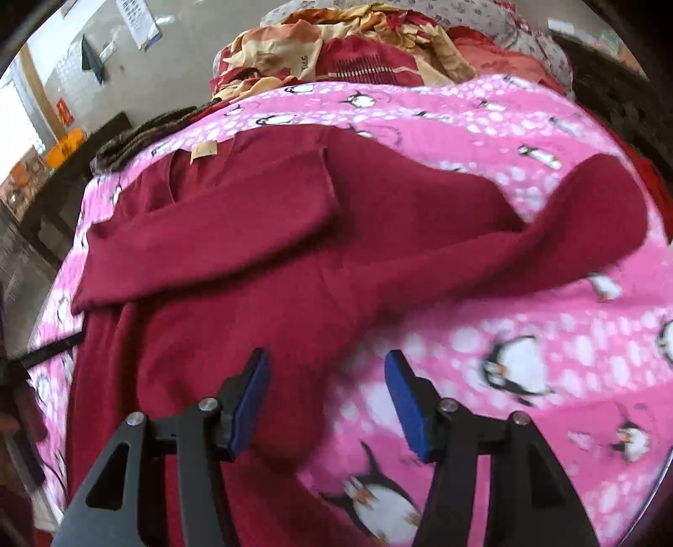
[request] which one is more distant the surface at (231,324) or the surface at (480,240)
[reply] The surface at (231,324).
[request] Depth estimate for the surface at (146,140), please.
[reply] Roughly 12.4 inches.
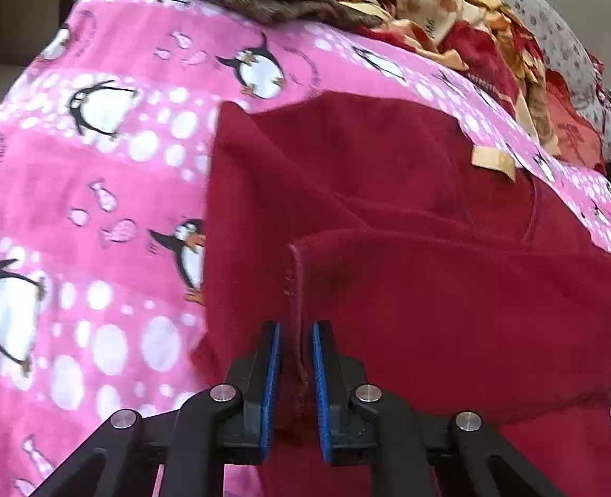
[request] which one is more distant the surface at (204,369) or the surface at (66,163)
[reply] The surface at (66,163).
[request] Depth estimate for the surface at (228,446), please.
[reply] Roughly 2.5 inches.
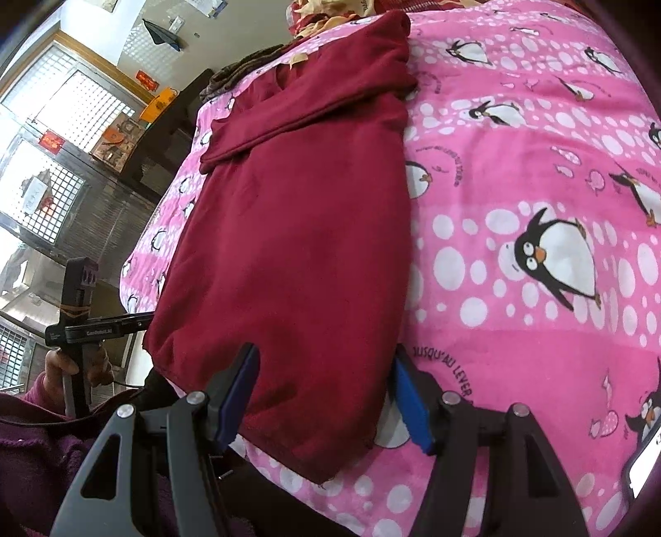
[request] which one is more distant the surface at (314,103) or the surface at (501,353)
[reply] The surface at (314,103).
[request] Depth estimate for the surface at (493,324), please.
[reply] Roughly 3.7 inches.
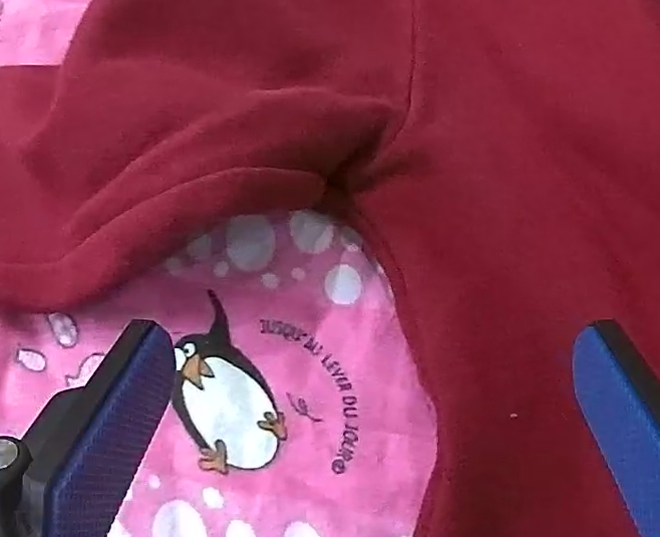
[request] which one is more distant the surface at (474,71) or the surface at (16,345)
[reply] The surface at (474,71).
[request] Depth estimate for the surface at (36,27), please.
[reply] Roughly 10.6 inches.
